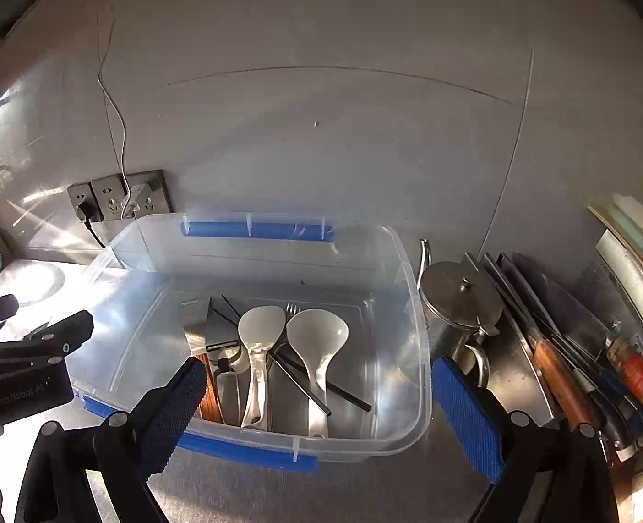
1. Is the lidded metal pot @ (459, 304) farther from the camera than the fork @ (292, 311), or is it the other way around?
The fork
2. How far does the lidded metal pot @ (459, 304) sit from the fork @ (292, 311)? Roughly is fine. Don't use digits.
Two hundred fifty-four millimetres
3. Is it the spot at (474, 340) or the spot at (213, 382) that's farther from the camera?
The spot at (213, 382)
4. Please report the distance between the lens and the spot at (402, 239). Roughly is fine. Don't use digits.
Four hundred nine millimetres
5. Could you estimate how far the spot at (502, 123) is from the camera? Roughly is fine. Don't use digits.
Two hundred seventy-seven millimetres
